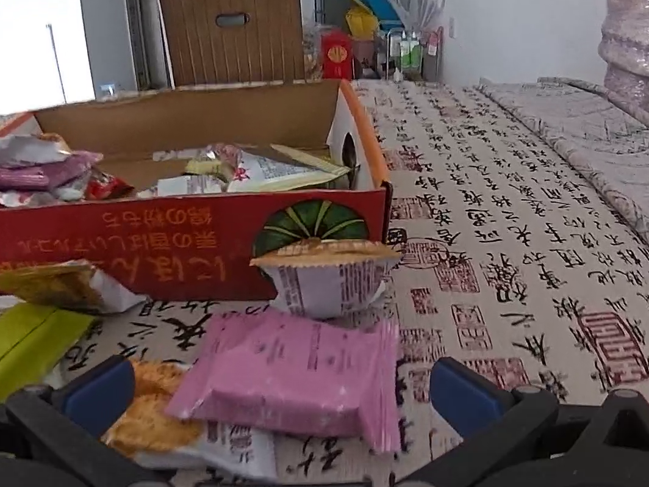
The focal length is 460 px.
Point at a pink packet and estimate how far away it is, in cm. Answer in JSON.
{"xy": [274, 370], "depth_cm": 17.6}
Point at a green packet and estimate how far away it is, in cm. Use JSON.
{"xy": [19, 348], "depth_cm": 18.4}
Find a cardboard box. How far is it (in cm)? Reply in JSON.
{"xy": [189, 246], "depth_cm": 23.2}
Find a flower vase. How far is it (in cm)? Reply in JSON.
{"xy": [640, 34], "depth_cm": 43.2}
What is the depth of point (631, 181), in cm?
36.2
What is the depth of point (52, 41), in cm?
239.0
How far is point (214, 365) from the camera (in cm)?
18.0
